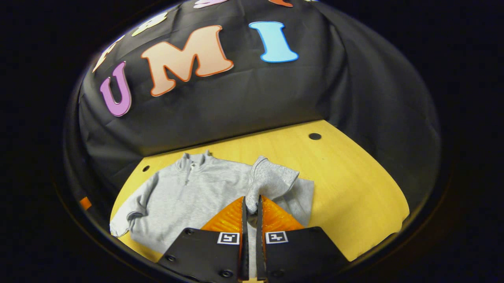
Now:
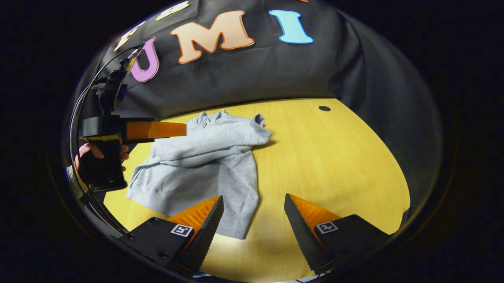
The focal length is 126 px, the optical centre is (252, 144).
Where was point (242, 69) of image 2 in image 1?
[222, 100]
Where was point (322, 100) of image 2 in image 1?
[311, 125]
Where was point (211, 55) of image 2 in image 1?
[186, 85]
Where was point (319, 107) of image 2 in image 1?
[309, 135]
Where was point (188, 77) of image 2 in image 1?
[164, 111]
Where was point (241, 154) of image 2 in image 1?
hidden
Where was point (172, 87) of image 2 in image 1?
[150, 122]
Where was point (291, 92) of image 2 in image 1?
[278, 121]
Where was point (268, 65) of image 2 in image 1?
[250, 93]
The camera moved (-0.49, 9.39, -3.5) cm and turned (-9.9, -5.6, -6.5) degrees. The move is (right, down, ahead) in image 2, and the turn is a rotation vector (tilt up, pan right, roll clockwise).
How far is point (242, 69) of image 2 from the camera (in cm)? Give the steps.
Match in image 1: (222, 100)
Lens distortion: too large to triangulate
Depth by eye ≈ 48.0 cm
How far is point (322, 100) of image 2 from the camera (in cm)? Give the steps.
Match in image 1: (311, 125)
Lens distortion: too large to triangulate
Depth by eye ≈ 53.3 cm
